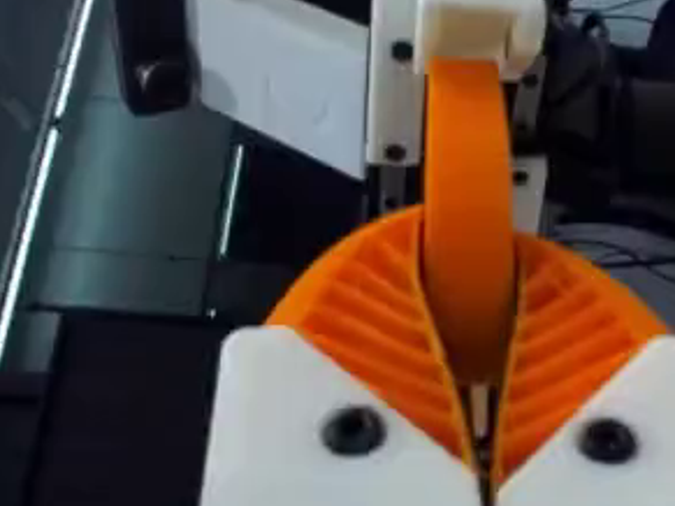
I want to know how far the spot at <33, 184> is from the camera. 3.03 m, roughly.
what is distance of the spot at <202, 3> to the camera I'd say 0.34 m.
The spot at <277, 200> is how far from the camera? Depth: 3.42 m.
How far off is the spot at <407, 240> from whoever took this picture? About 0.18 m from the camera.
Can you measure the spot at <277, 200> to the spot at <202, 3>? My estimate is 3.08 m.
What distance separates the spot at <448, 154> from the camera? The camera is 0.19 m from the spot at <448, 154>.
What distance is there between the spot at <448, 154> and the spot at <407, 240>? Best guess: 0.02 m.
